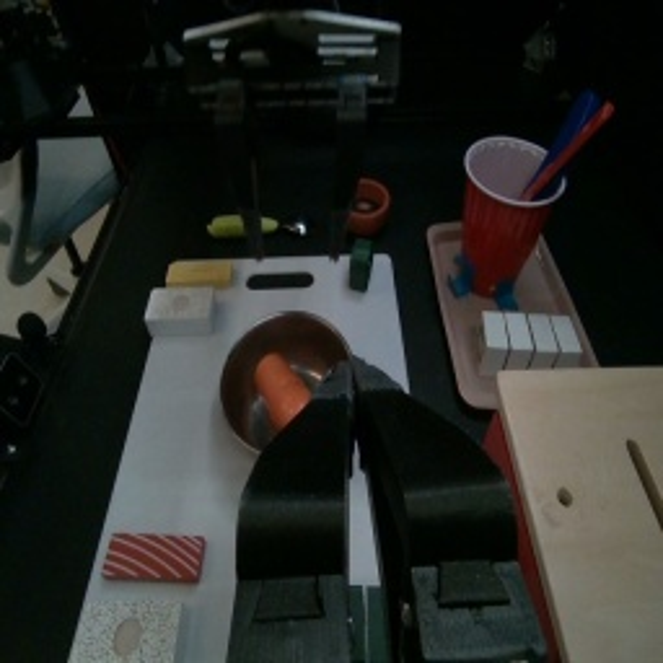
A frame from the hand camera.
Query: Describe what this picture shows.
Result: A black gripper reaches over a white cutting board holding a metal bowl with an orange object in it and several toy-like food pieces, with a cup on a tray to the right.
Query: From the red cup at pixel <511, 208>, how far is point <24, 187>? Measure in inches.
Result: 34.5
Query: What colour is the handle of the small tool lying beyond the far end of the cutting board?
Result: Yellow-green
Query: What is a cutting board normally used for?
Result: It gives a surface for chopping and preparing food.
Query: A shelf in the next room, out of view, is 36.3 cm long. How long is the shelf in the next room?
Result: 36.3 cm
